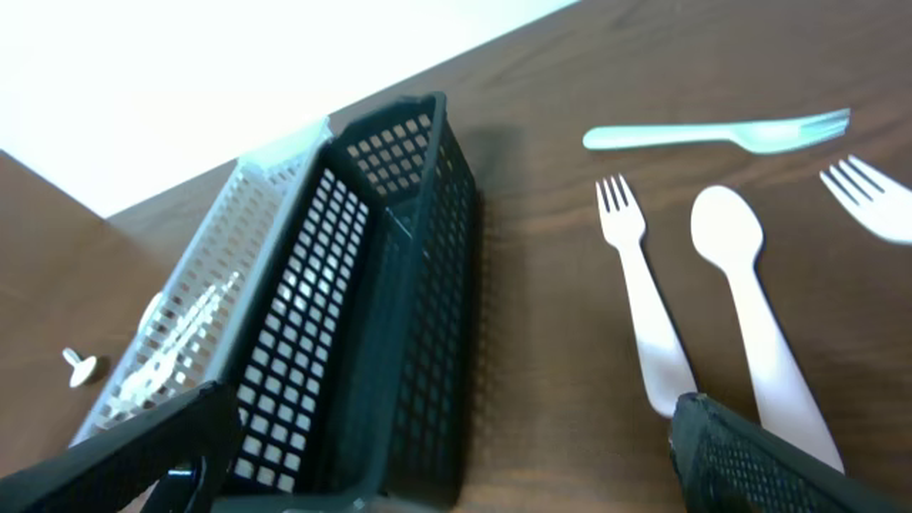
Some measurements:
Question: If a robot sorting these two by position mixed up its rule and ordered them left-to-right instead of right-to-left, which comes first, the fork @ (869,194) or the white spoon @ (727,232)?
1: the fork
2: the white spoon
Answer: 2

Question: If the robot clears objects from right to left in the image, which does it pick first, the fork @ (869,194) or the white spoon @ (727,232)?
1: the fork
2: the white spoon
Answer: 1

